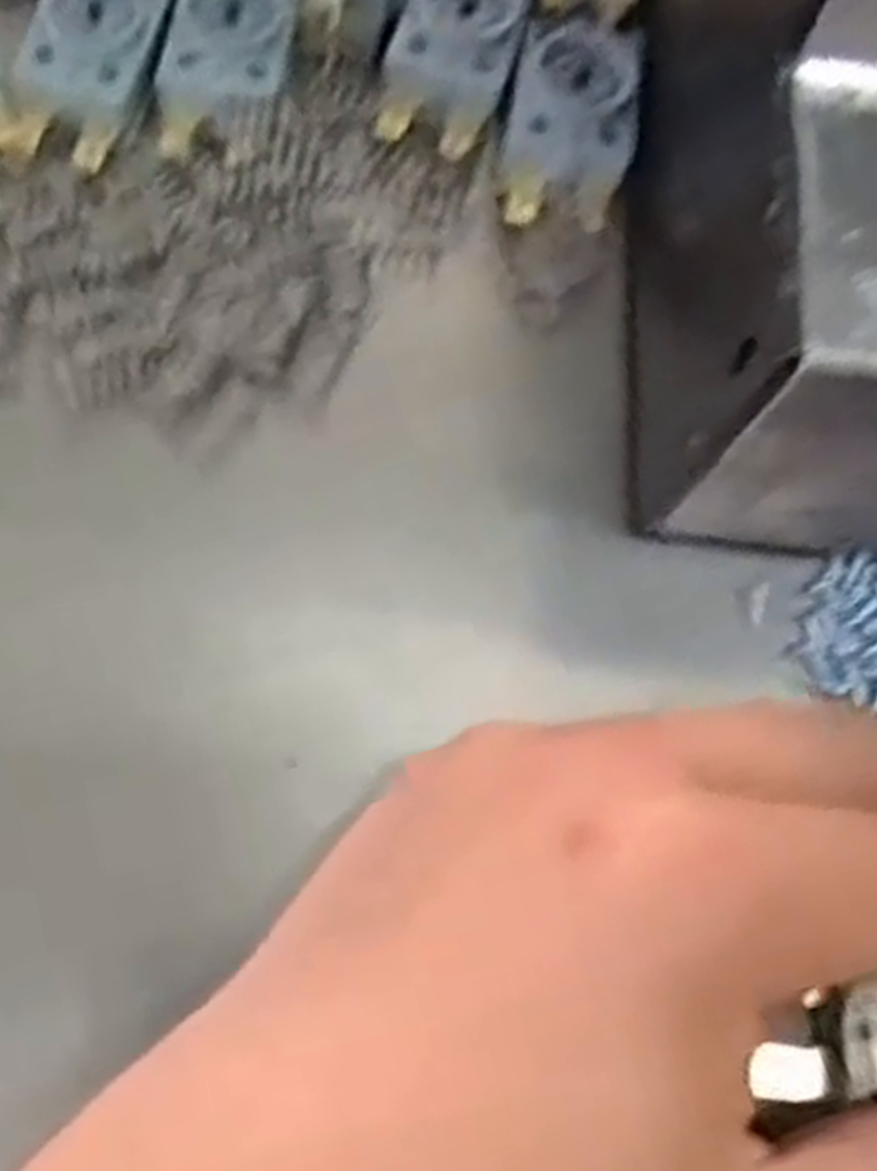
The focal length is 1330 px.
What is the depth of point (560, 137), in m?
0.282
